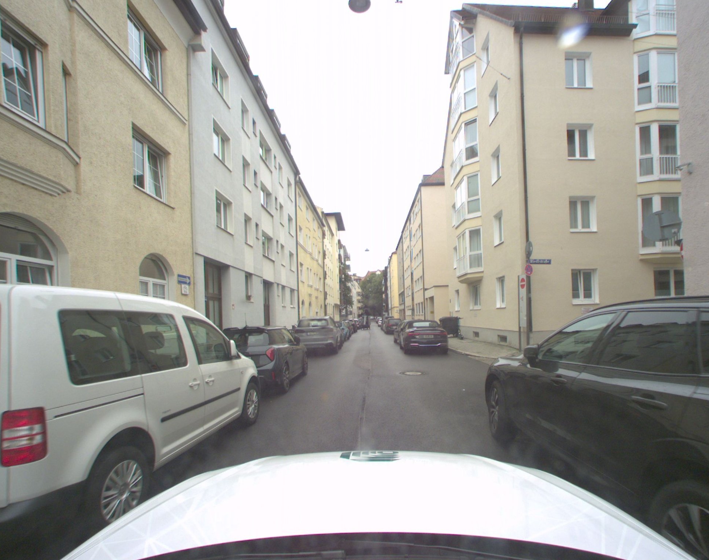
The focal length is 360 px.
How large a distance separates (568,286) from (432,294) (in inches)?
730

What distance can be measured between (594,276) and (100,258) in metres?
16.0

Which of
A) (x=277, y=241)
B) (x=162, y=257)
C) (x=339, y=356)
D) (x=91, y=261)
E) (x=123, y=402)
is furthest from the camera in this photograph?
(x=277, y=241)

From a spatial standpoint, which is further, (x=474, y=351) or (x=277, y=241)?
(x=277, y=241)

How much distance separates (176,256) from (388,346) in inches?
449

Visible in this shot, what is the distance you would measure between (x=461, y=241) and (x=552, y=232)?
613 cm

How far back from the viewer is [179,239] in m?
11.7

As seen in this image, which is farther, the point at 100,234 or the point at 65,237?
the point at 100,234

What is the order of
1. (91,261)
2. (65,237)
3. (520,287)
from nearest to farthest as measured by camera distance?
(65,237) → (91,261) → (520,287)

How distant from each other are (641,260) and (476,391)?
11590mm

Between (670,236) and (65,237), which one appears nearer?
(670,236)

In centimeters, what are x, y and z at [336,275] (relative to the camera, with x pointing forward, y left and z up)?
(6098, 292, 55)

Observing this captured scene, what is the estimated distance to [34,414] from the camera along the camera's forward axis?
2113 mm

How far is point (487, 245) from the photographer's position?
17163 millimetres

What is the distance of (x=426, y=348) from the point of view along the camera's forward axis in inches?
572

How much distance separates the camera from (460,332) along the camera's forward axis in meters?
21.1

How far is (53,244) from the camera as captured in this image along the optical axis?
24.0ft

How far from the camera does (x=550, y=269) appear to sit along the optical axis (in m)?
13.5

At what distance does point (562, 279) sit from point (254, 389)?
1261cm

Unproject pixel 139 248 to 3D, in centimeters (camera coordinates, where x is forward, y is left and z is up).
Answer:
(960, 558, 78)

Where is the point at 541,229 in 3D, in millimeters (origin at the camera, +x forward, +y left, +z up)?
(13608, -7108, 1864)

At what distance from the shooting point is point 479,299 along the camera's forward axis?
63.0 ft

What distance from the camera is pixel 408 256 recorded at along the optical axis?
1980 inches
